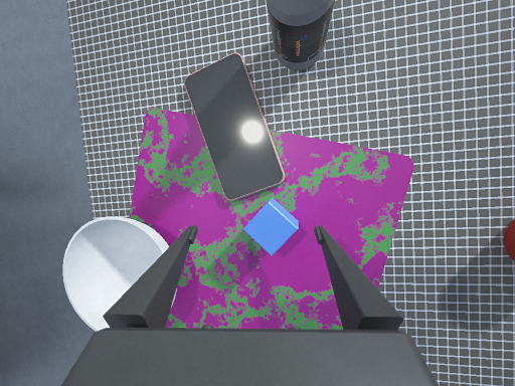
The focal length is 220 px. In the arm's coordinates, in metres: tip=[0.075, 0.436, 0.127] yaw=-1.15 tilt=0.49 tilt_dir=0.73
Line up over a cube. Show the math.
Cube: pixel (272, 226)
Where the gripper would land: (266, 215)
Offset right in the image ≈ 0.006 m
Offset up in the image ≈ -0.010 m
Image right, in the arm's axes = (cos(yaw), sin(yaw)) = (cos(-1.15), sin(-1.15)) = (0.408, -0.913)
Image up, in the arm's axes = (-sin(yaw), cos(yaw)) = (0.913, 0.408)
Move = offset right · image right + offset up · image up = 0.006 · (0.408, -0.913) + (-0.010) · (0.913, 0.408) = (-0.007, -0.010) m
New position = tip + move = (0.075, 0.436) + (-0.007, -0.010) = (0.068, 0.426) m
Length of the move = √((-0.007)² + (-0.010)²) = 0.012 m
Lined up before the move (within 0.02 m)? 0.012 < 0.02, so yes
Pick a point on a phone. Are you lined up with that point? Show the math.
Phone: pixel (233, 128)
Where the gripper would land: (266, 215)
Offset right in the image ≈ -0.041 m
Offset up in the image ≈ 0.093 m
Image right, in the arm's axes = (cos(yaw), sin(yaw)) = (cos(-1.15), sin(-1.15)) = (0.408, -0.913)
Image up, in the arm's axes = (-sin(yaw), cos(yaw)) = (0.913, 0.408)
Move = offset right · image right + offset up · image up = -0.041 · (0.408, -0.913) + 0.093 · (0.913, 0.408) = (0.068, 0.075) m
New position = tip + move = (0.075, 0.436) + (0.068, 0.075) = (0.143, 0.511) m
Length of the move = √(0.068² + 0.075²) = 0.101 m
Lined up (within 0.02 m)? 0.101 ≥ 0.02, so no
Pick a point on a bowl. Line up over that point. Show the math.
Bowl: pixel (108, 264)
Where the gripper would land: (266, 215)
Offset right in the image ≈ -0.212 m
Offset up in the image ≈ -0.076 m
Image right, in the arm's axes = (cos(yaw), sin(yaw)) = (cos(-1.15), sin(-1.15)) = (0.408, -0.913)
Image up, in the arm's axes = (-sin(yaw), cos(yaw)) = (0.913, 0.408)
Move = offset right · image right + offset up · image up = -0.212 · (0.408, -0.913) + (-0.076) · (0.913, 0.408) = (-0.156, 0.163) m
New position = tip + move = (0.075, 0.436) + (-0.156, 0.163) = (-0.081, 0.599) m
Length of the move = √((-0.156)² + 0.163²) = 0.226 m
Lined up before the move (within 0.02 m)? 0.226 ≥ 0.02, so no
